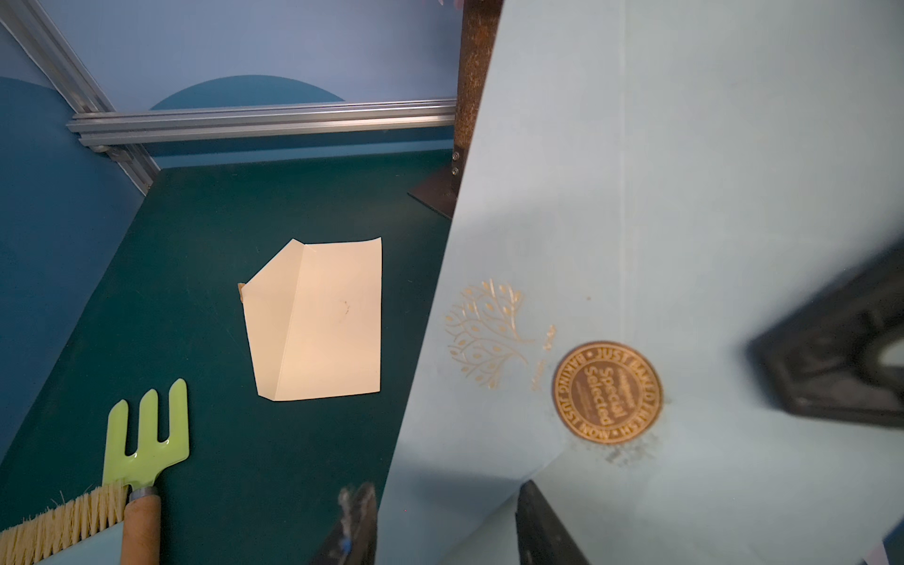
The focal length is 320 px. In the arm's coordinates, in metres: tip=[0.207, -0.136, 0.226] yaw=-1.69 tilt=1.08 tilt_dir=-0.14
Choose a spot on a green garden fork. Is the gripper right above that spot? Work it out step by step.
Green garden fork: at (136, 469)
Where the gripper would land: (436, 524)
Error right in the image ≈ -0.276 m
Error up in the image ≈ 0.040 m
Image right, in the arm's axes = (cos(yaw), sin(yaw)) = (cos(-1.69), sin(-1.69)) = (-0.119, -0.993)
Image up, in the arm's axes = (-sin(yaw), cos(yaw)) = (0.993, -0.119)
Move = error right × image right + error up × image up = -0.276 × (-0.119, -0.993) + 0.040 × (0.993, -0.119) = (0.073, 0.269) m
Goal = tip + move = (0.207, -0.136) + (0.073, 0.269) = (0.280, 0.133) m
Length of the move = √(0.073² + 0.269²) = 0.279 m
Lined up (within 0.02 m)? 0.279 ≥ 0.02, so no
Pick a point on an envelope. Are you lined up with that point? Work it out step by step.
Envelope: at (312, 295)
Where the gripper would land: (436, 524)
Error right in the image ≈ -0.158 m
Error up in the image ≈ 0.226 m
Image right, in the arm's axes = (cos(yaw), sin(yaw)) = (cos(-1.69), sin(-1.69)) = (-0.119, -0.993)
Image up, in the arm's axes = (-sin(yaw), cos(yaw)) = (0.993, -0.119)
Move = error right × image right + error up × image up = -0.158 × (-0.119, -0.993) + 0.226 × (0.993, -0.119) = (0.243, 0.130) m
Goal = tip + move = (0.207, -0.136) + (0.243, 0.130) = (0.450, -0.006) m
Length of the move = √(0.243² + 0.130²) = 0.276 m
Lined up (within 0.02 m)? 0.276 ≥ 0.02, so no
